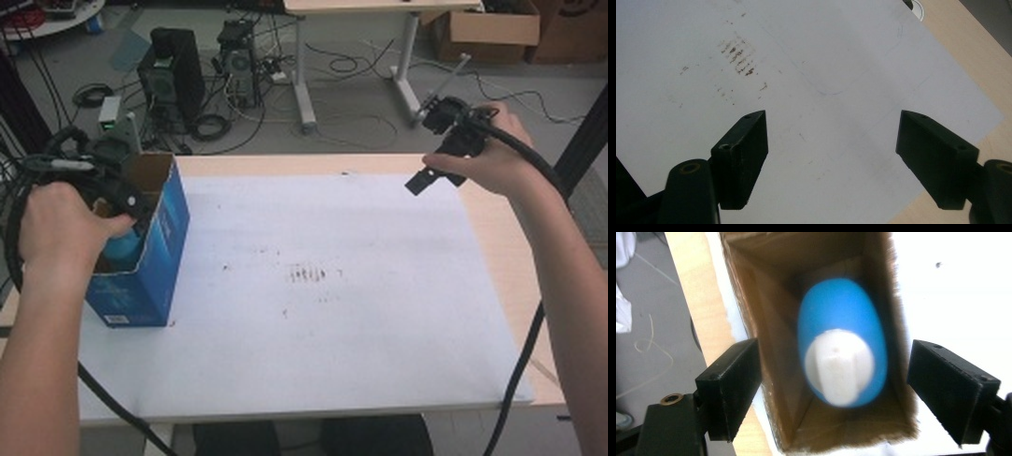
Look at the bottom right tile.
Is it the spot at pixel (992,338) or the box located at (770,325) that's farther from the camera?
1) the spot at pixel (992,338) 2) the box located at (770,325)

1

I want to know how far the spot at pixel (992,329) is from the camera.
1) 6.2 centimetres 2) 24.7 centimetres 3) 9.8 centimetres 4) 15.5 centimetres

2

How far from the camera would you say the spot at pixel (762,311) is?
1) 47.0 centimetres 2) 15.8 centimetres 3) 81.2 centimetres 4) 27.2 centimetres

2

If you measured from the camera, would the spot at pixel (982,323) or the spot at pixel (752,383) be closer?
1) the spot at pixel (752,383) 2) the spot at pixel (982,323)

1

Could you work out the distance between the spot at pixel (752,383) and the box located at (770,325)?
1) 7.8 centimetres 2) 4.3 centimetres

1

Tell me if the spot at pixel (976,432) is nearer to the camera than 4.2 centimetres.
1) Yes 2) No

2

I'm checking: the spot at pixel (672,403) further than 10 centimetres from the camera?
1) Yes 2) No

2

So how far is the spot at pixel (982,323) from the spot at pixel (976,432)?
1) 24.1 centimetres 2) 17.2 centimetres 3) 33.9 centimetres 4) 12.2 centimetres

1

